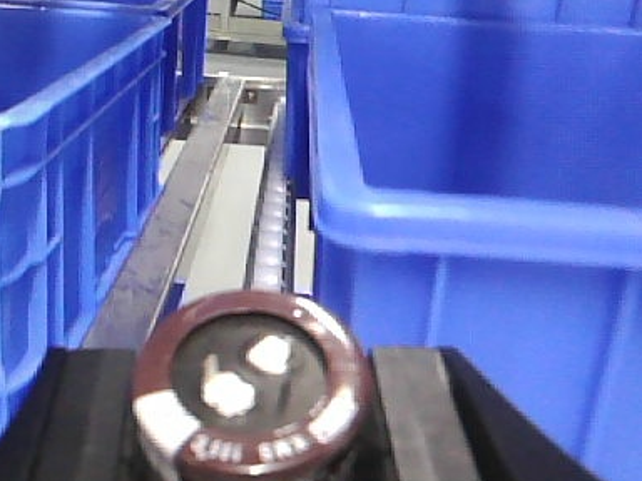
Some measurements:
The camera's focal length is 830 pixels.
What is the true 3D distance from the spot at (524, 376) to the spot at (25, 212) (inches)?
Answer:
8.8 inches
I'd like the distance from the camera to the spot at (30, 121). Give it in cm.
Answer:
34.2 centimeters
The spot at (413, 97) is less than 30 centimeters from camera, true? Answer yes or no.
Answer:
no
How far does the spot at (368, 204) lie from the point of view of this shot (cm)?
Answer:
27.9 centimeters
